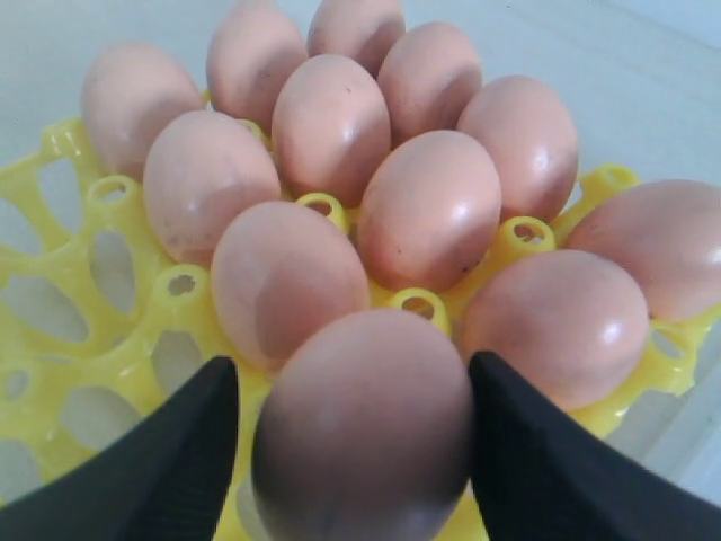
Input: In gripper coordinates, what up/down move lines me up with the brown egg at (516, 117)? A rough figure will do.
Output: Up 0.05m
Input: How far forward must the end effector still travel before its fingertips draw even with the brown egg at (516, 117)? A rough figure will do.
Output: About 0.09m
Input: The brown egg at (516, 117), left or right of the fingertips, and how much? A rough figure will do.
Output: Right 0.05m
